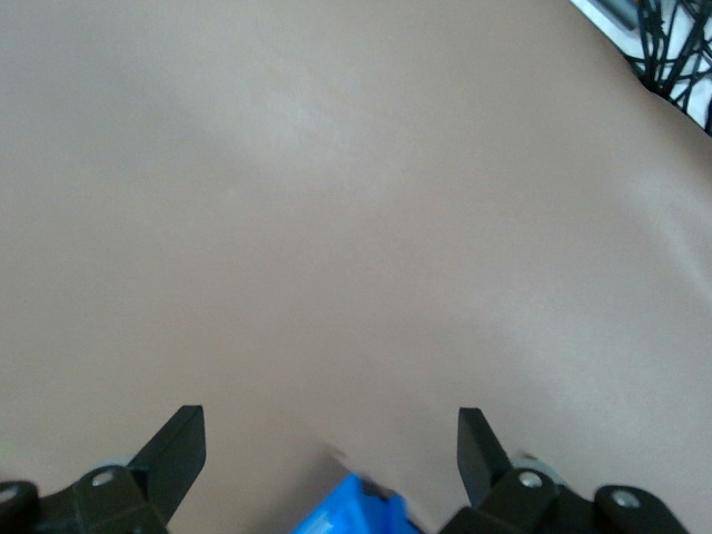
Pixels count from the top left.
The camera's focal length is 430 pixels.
end effector to the blue bin located at (349,511) axial	28.1 cm
the blue bin located at (349,511) vert. offset from the gripper's centerline, wrist cam	22.3 cm down
